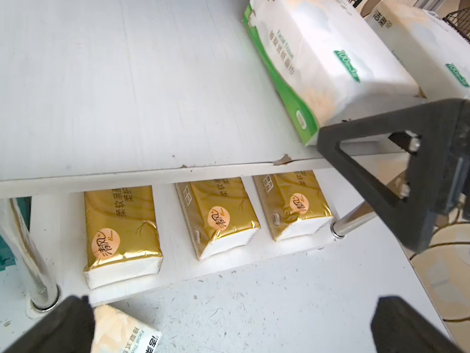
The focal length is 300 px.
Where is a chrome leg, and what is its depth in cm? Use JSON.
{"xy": [2, 212], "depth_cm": 16.7}
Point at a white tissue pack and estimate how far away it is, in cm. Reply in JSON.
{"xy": [338, 76], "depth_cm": 18.9}
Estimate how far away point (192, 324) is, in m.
0.439
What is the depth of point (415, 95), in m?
0.210
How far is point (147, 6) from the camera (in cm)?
25.1
